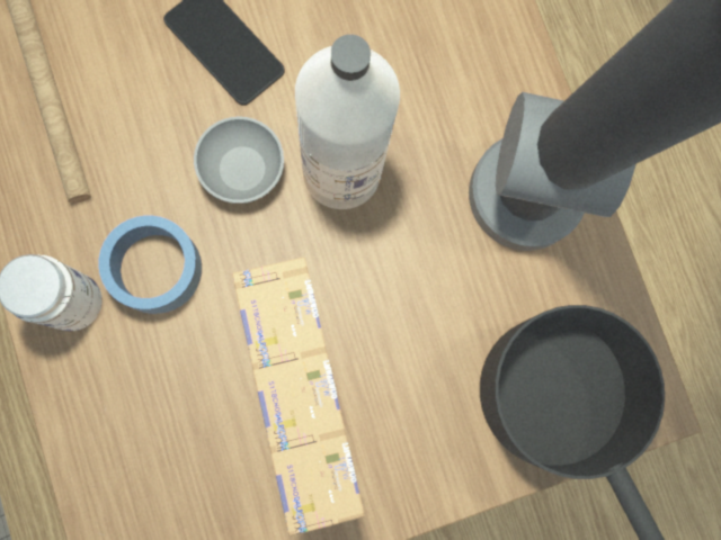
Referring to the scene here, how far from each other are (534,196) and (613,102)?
22.6cm

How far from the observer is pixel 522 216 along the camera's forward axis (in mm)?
844

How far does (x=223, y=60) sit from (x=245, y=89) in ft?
0.14

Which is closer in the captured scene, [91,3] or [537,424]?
[537,424]

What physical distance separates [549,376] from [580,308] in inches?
4.21

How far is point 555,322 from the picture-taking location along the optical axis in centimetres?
86.7

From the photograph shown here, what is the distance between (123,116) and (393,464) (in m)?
0.49

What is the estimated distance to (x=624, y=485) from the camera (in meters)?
0.75

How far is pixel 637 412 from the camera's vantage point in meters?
0.82

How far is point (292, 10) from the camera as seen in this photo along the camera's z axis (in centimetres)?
91.5

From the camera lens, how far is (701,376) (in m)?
1.57

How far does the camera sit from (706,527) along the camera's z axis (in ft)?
5.01

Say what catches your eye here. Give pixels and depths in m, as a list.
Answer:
- jar (49, 293): 0.724 m
- phone (225, 47): 0.896 m
- box (297, 396): 0.558 m

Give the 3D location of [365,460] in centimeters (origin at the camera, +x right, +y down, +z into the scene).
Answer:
(0.6, 20.4, 83.9)

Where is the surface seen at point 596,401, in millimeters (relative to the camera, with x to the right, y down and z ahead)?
(259, 144, 856)

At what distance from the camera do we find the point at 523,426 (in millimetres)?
848
